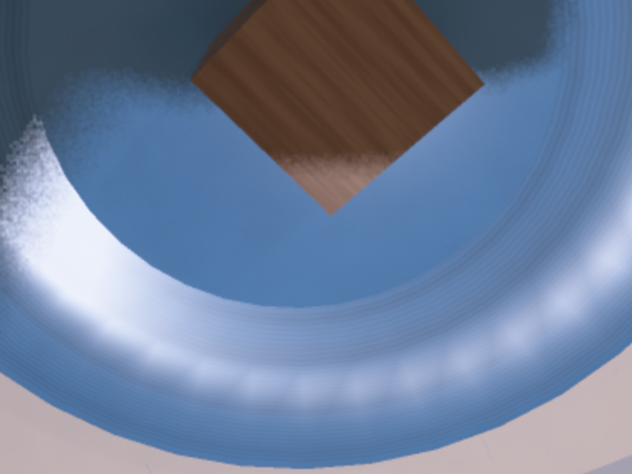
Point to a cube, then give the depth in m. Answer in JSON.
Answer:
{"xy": [334, 67], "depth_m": 0.155}

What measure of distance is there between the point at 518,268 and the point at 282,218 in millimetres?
79

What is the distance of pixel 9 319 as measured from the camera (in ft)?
0.725

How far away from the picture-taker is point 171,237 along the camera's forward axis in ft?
0.737

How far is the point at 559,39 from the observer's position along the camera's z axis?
7.88 inches

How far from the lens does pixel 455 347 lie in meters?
0.237

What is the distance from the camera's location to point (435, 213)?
223 mm

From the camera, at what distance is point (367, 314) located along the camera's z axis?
0.781ft

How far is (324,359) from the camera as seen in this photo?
241 mm

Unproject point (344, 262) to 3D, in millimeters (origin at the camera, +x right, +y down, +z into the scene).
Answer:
(9, 8, 231)

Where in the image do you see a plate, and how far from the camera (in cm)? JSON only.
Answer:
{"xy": [205, 250], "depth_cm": 22.7}

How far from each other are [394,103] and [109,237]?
0.367 feet

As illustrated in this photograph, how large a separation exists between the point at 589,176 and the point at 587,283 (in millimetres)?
35

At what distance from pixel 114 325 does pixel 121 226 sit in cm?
3.5

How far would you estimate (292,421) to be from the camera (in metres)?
0.244

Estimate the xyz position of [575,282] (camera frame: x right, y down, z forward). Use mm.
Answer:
(83, 14, 224)
